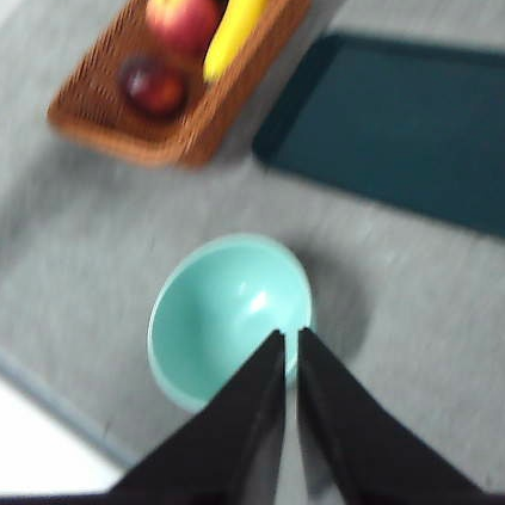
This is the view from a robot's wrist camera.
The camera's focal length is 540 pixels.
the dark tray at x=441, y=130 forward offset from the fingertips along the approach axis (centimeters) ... 31.8
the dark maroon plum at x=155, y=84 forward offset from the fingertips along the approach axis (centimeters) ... 41.6
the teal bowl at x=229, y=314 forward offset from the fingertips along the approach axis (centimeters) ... 25.7
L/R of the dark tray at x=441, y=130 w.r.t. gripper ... right
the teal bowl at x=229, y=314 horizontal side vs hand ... left
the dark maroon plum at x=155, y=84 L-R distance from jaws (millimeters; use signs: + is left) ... 126
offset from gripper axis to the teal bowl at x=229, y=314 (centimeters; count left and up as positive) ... [4.6, -14.9]
